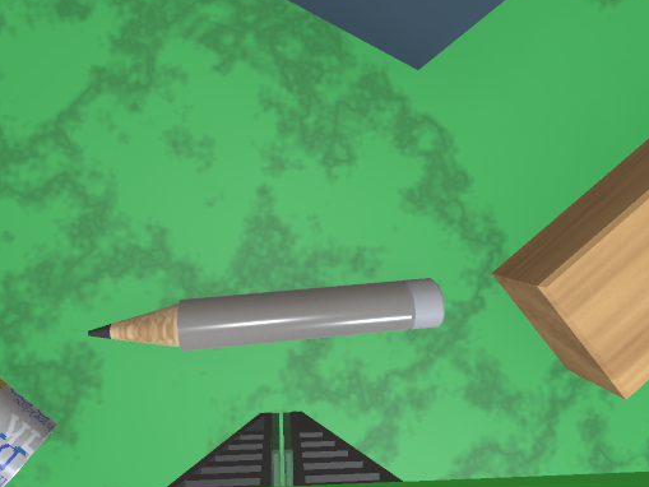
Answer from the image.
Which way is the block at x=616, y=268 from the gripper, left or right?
right
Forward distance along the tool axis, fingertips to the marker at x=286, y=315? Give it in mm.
9 mm
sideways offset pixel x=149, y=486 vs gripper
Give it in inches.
left 1.5 in
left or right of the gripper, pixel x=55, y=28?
left
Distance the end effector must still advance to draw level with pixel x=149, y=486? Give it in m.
0.020 m
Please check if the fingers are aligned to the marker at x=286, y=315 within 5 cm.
yes
